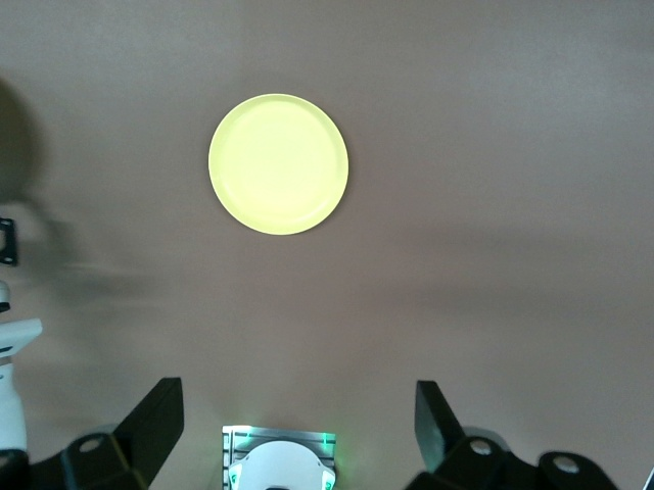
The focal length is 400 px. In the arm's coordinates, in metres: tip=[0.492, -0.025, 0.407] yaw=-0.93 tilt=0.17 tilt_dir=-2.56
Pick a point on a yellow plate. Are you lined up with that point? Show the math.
Yellow plate: pixel (278, 153)
Going straight down, the gripper lands at: (321, 208)
Offset right in the image ≈ -0.057 m
Offset up in the image ≈ 0.074 m
Image right, in the arm's axes = (cos(yaw), sin(yaw)) = (cos(-0.93), sin(-0.93)) = (0.598, -0.802)
Image up, in the arm's axes = (-sin(yaw), cos(yaw)) = (0.802, 0.598)
Move = offset right × image right + offset up × image up = -0.057 × (0.598, -0.802) + 0.074 × (0.802, 0.598) = (0.025, 0.090) m
Goal = tip + move = (0.492, -0.025) + (0.025, 0.090) = (0.517, 0.065) m
Length of the move = √(0.025² + 0.090²) = 0.093 m
Lined up (within 0.02 m)? 0.093 ≥ 0.02, so no
